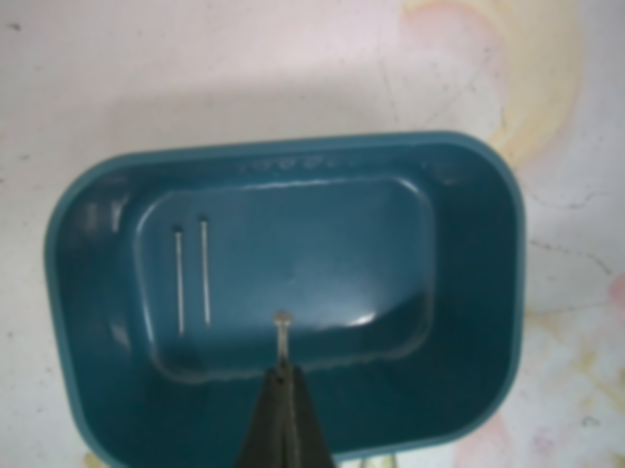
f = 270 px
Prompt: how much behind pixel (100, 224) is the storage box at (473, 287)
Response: ~0.045 meters

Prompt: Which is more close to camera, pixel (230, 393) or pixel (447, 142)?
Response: Pixel (447, 142)

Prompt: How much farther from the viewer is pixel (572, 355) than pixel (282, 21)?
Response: ~0.077 meters

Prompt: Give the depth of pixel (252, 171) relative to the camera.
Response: ~0.164 meters

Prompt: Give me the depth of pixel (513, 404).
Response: ~0.253 meters

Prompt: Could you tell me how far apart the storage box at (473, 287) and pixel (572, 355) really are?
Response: ~0.147 meters

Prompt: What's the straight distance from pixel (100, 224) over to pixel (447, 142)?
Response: ~0.195 meters

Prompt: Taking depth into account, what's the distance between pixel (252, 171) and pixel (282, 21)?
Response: ~0.101 meters

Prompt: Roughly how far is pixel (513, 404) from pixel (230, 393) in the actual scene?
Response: ~0.240 meters

